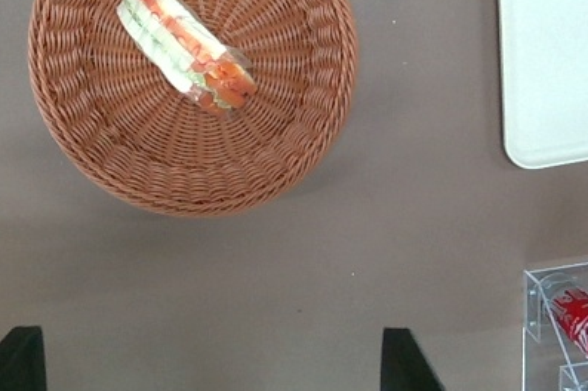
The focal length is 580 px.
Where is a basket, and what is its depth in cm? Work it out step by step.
Position in the image: (286, 138)
Opposite edges: (28, 51), (356, 51)
Span in the image = 356 − 28 = 328 px
Physical span ≈ 29.0 cm
Depth = focal length × physical span ÷ span in the image = 580 × 29.0 ÷ 328 = 51.3 cm
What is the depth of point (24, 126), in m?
0.58
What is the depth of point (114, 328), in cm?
64.1
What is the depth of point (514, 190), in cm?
62.2
